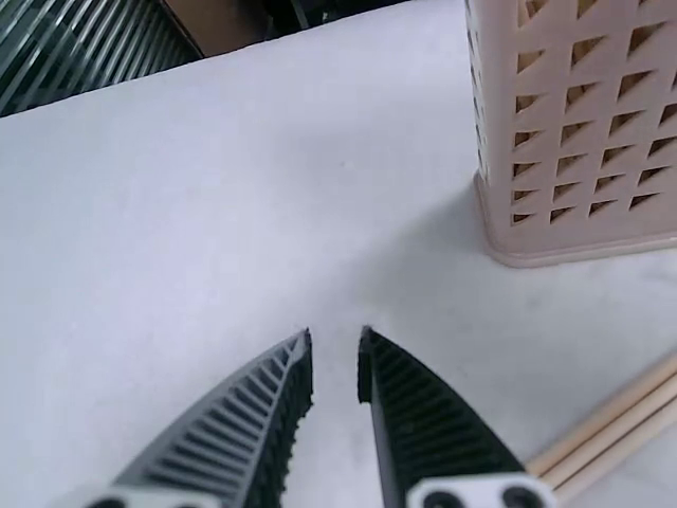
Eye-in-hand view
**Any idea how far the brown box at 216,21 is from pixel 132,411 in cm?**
111

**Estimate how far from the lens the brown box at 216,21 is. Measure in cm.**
115

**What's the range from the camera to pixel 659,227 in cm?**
21

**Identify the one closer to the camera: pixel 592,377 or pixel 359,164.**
pixel 592,377

